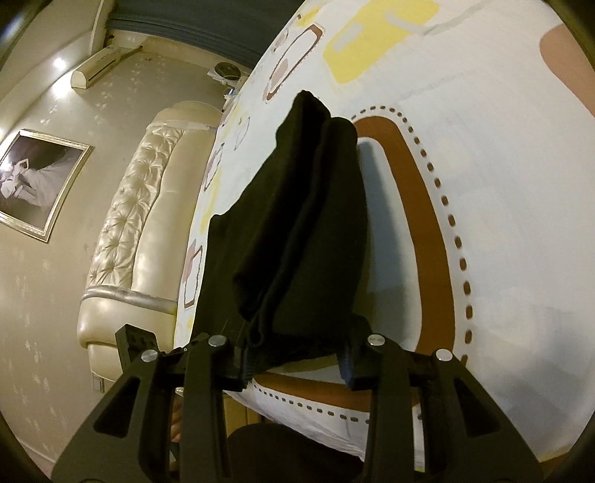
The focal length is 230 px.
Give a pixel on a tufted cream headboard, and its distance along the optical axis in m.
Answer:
(126,223), 1.002 m

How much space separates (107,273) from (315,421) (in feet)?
3.935

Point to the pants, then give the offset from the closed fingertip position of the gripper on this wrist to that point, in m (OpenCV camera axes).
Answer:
[297, 230], offset (-0.001, -0.041, -0.030)

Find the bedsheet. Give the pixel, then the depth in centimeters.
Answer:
(483, 148), 8.4 centimeters

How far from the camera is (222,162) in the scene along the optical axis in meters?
0.832

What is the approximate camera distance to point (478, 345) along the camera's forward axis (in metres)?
0.070

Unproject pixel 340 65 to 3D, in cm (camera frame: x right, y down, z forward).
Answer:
(5.7, -23.1, 23.4)

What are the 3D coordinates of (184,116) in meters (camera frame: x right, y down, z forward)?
(-0.841, -0.924, 1.383)

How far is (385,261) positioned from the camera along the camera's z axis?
0.425ft

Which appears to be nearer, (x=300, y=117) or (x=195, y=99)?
(x=300, y=117)

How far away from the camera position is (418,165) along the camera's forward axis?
0.398ft

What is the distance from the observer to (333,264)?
9.2 cm

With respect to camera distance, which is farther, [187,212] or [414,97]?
[187,212]

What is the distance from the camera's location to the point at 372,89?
17.1 centimetres

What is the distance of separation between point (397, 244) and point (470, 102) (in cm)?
10.4

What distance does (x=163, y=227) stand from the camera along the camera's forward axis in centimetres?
104.6

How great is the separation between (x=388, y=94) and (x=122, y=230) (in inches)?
51.61

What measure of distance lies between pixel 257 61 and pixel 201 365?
308.8cm

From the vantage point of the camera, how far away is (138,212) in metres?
1.049

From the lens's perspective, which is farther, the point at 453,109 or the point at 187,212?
the point at 187,212
